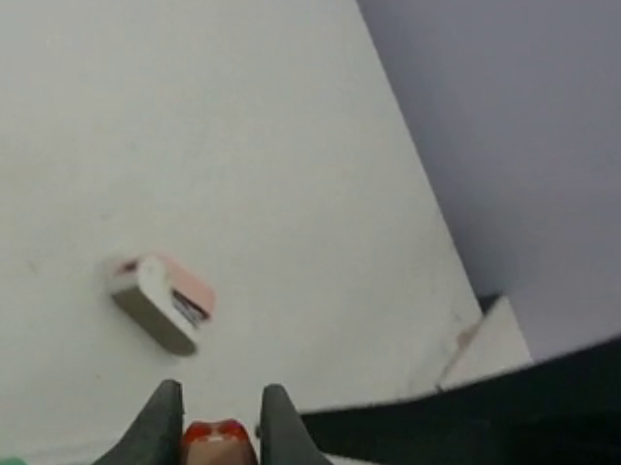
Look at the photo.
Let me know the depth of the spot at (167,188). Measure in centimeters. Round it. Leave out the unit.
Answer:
48
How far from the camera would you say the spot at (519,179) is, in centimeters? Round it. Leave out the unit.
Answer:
78
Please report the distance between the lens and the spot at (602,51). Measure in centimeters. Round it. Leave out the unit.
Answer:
71
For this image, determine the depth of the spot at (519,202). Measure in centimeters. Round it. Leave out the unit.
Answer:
79
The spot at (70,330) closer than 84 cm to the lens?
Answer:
yes
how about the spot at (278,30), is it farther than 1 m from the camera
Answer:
no
